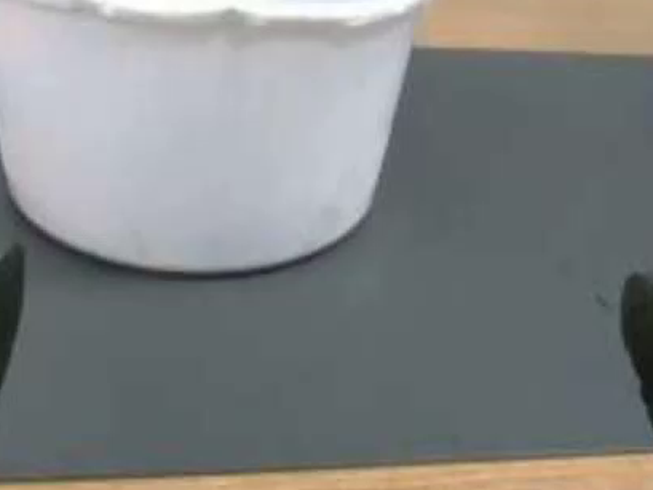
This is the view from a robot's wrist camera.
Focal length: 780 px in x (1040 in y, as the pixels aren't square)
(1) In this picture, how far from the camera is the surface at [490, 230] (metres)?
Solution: 0.415 m or so.
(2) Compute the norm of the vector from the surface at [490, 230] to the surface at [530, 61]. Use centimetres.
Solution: Best guess: 27.1 cm.
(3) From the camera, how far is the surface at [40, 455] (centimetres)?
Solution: About 25.6 cm.
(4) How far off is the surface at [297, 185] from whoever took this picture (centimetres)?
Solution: It's about 34.8 cm away.
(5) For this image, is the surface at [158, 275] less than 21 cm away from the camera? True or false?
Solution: False
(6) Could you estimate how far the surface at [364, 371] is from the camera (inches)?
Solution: It's roughly 12.4 in from the lens.
